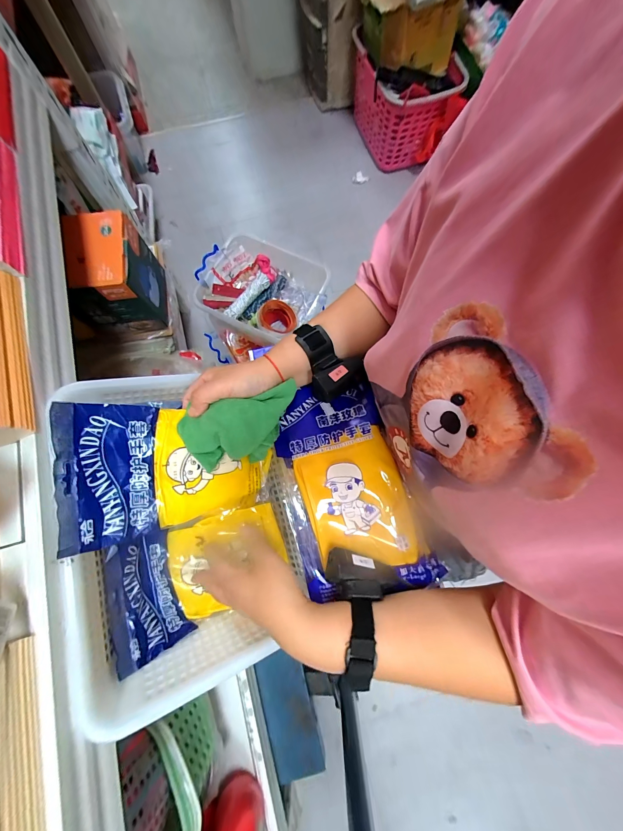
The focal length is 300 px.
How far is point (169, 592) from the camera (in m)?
0.330
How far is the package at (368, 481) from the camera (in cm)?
36.9
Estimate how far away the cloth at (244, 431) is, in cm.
33.1
